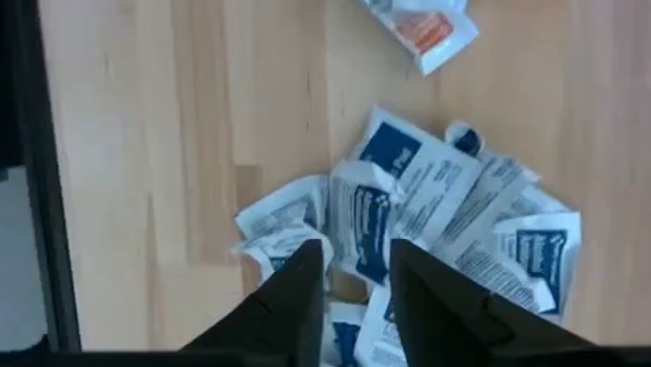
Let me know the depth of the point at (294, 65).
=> 18.0 cm.
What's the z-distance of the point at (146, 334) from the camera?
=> 21.9 cm.
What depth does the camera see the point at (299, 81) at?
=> 18.1 cm.
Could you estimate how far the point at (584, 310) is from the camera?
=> 16.7 cm.
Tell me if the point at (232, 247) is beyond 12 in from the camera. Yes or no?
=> No.
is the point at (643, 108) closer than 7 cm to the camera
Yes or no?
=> No.
